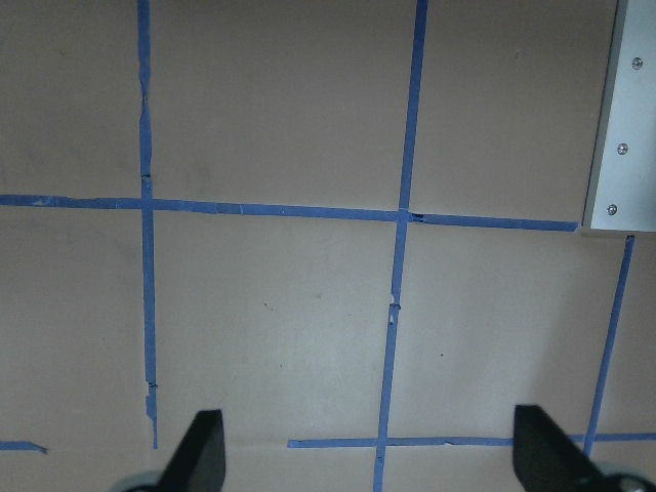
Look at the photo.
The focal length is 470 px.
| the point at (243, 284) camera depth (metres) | 0.456 |
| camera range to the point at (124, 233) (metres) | 0.432 |
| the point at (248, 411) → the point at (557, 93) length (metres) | 0.438 |
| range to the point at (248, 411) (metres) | 0.485 |
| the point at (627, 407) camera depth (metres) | 0.542 |
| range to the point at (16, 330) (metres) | 0.439 |
